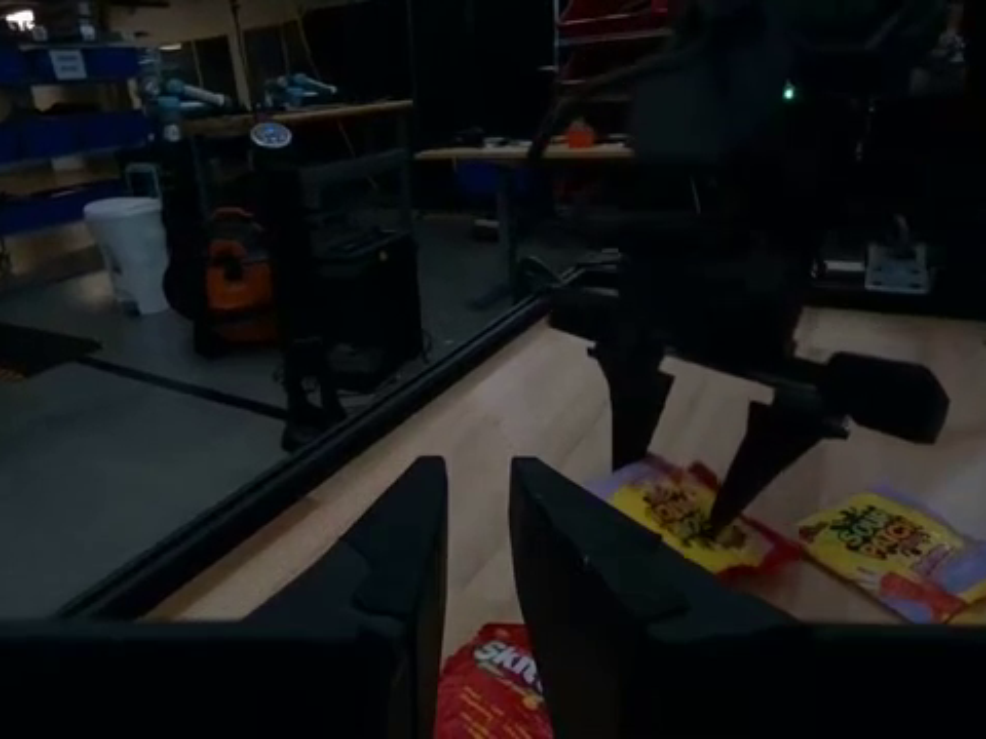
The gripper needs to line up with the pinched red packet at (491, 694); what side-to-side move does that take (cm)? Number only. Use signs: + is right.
+1.6
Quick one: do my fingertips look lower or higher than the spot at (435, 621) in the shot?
higher
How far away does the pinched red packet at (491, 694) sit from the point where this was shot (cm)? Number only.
26.1
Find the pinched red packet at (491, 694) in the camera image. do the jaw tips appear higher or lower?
higher
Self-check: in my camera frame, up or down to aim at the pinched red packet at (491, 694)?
down
